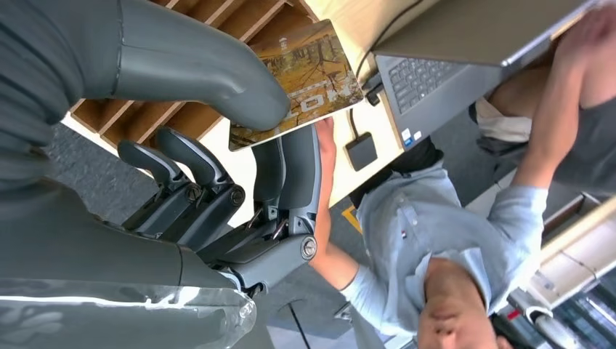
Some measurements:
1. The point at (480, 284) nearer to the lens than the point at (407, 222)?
yes
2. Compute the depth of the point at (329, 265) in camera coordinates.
626 mm
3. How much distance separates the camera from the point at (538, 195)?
618 mm
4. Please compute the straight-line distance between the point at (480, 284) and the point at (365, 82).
404 mm
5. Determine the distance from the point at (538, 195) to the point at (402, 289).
317 mm
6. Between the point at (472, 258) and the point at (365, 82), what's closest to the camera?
the point at (365, 82)
